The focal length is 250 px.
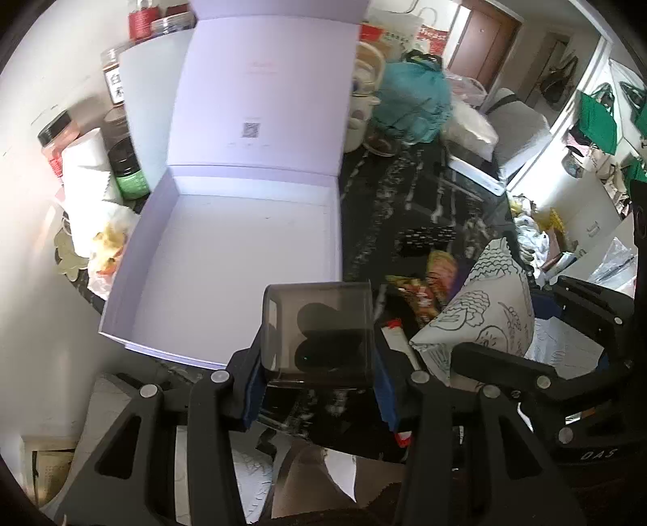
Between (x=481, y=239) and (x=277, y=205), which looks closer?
(x=277, y=205)

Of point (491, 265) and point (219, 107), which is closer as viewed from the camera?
point (491, 265)

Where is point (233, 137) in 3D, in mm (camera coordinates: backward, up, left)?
(-263, 150, 105)

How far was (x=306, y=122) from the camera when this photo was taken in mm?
263

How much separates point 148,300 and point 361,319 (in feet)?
0.842

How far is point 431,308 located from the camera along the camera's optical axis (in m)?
0.243

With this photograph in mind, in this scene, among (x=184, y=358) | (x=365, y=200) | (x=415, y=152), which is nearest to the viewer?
(x=184, y=358)

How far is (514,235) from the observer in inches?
15.93

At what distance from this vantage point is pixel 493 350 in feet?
0.284

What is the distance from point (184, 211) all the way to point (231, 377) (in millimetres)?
292

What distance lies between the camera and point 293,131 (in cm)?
26.7

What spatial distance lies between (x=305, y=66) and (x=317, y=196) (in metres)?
0.175

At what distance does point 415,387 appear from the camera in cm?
7.1

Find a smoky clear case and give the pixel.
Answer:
[318,330]

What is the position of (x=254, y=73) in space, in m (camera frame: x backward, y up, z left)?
(-0.233, 0.229, 0.081)

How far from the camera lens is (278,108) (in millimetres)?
254

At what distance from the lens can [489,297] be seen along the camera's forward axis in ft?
0.323

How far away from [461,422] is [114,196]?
0.415m
